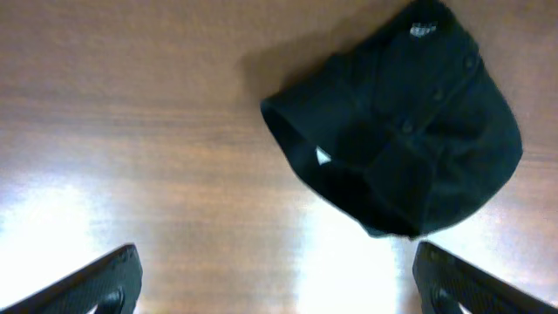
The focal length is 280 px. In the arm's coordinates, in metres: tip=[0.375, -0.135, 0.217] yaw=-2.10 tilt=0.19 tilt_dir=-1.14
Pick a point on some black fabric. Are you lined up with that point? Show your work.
Black fabric: pixel (399, 108)
Going straight down, the gripper lands at: (256, 126)
Gap right in the image ≈ 0.133 m
Gap up in the image ≈ 0.027 m
Image right, in the arm's axes = (cos(yaw), sin(yaw)) = (cos(-2.10), sin(-2.10)) = (-0.505, -0.863)
Image up, in the arm's axes = (-sin(yaw), cos(yaw)) = (0.863, -0.505)
Move = gap right × image right + gap up × image up = 0.133 × (-0.505, -0.863) + 0.027 × (0.863, -0.505) = (-0.044, -0.128) m
New position = tip + move = (0.375, -0.135) + (-0.044, -0.128) = (0.331, -0.263) m
Length of the move = √((-0.044)² + (-0.128)²) = 0.135 m
Lined up (within 0.02 m)? 0.135 ≥ 0.02, so no
